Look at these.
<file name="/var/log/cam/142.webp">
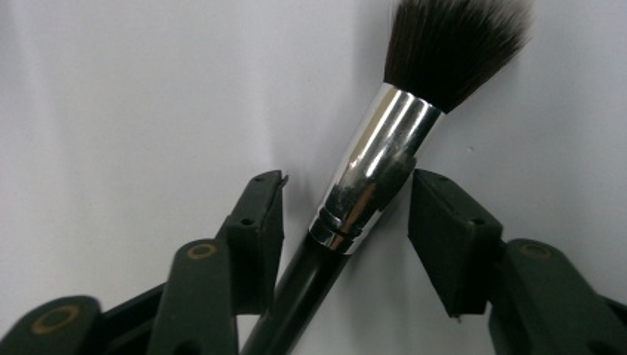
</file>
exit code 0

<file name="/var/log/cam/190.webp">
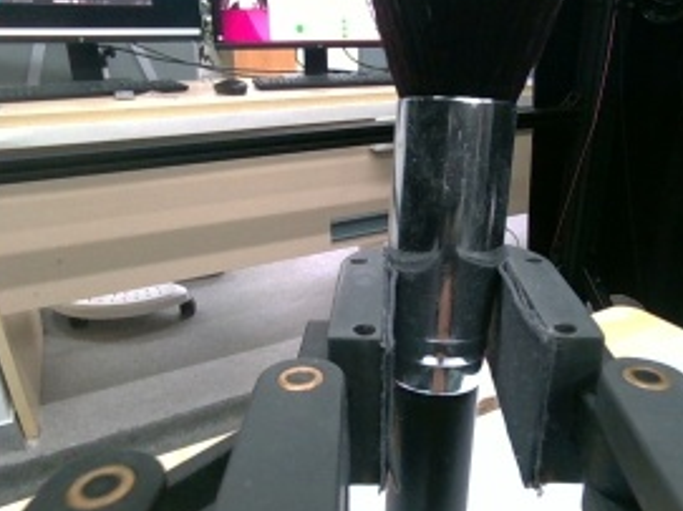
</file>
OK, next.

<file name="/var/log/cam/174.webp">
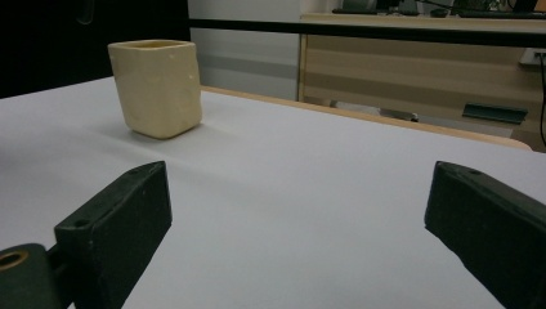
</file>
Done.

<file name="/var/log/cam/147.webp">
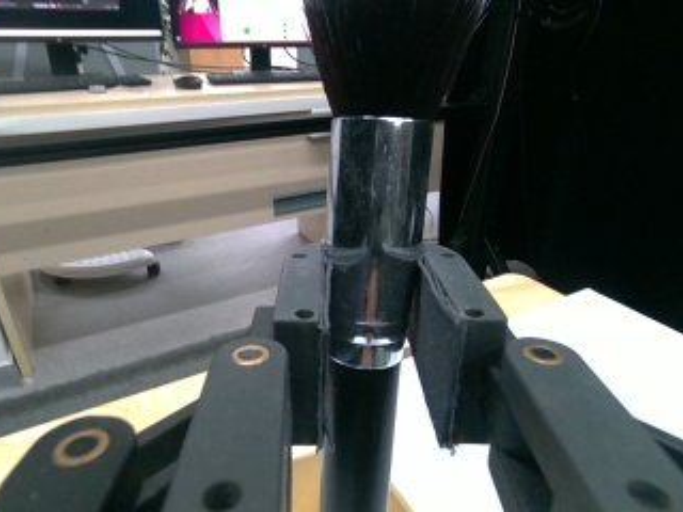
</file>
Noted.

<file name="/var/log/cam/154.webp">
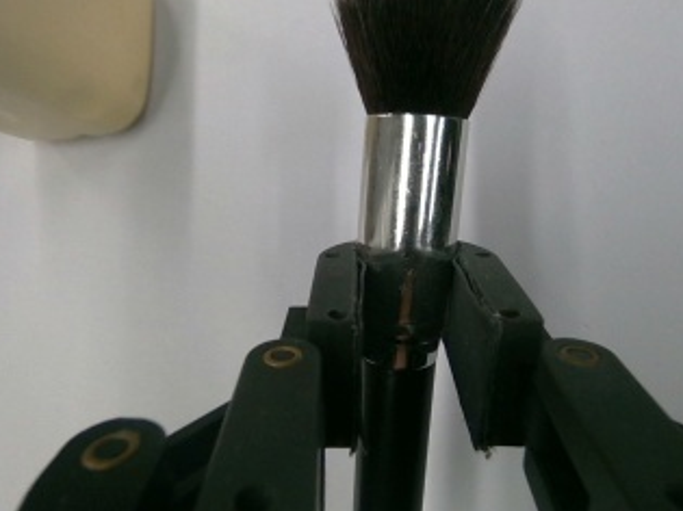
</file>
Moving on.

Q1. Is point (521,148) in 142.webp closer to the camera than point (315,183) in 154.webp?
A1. yes

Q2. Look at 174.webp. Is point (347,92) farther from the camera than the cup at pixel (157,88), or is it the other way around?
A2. point (347,92)

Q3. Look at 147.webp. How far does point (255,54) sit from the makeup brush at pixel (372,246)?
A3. 68.0 inches

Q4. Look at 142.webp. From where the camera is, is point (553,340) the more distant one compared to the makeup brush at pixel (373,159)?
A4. no

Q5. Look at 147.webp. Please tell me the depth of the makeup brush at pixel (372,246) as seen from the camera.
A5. 3.6 inches

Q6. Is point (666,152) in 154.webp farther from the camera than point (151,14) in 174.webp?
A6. no

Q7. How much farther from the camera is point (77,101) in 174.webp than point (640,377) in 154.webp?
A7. 13.1 inches

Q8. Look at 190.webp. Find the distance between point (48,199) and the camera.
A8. 47.0 inches

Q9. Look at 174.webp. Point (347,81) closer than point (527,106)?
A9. no

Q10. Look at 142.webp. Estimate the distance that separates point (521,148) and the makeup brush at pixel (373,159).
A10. 1.9 inches

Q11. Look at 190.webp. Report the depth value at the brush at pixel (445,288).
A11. 3.6 inches

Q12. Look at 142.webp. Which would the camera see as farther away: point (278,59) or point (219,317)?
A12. point (278,59)

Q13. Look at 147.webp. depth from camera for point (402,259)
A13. 3.7 inches

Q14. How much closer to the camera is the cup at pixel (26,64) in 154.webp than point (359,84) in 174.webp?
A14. 49.6 inches

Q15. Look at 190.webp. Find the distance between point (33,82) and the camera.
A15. 69.6 inches

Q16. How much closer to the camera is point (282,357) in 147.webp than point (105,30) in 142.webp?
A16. 1.8 inches

